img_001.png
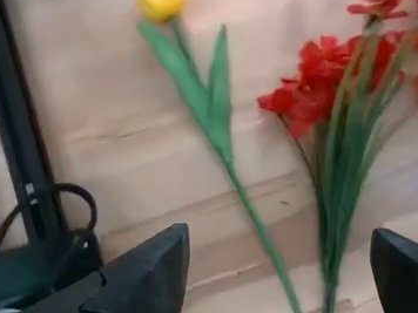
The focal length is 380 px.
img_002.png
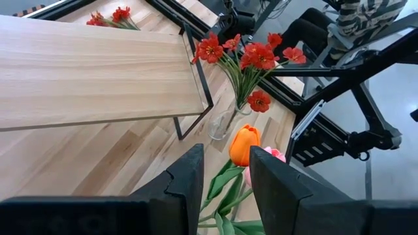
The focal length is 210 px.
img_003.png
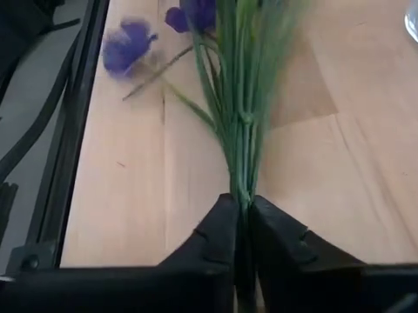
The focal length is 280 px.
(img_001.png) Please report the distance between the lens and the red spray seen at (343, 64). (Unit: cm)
The depth is 25.5 cm.
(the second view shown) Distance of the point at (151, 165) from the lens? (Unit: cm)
Approximately 47.1 cm.
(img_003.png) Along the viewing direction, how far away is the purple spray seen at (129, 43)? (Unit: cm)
It's 13.8 cm away.
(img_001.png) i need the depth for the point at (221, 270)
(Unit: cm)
I'd say 26.9 cm.
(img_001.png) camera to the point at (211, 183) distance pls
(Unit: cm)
Somewhere near 27.6 cm.
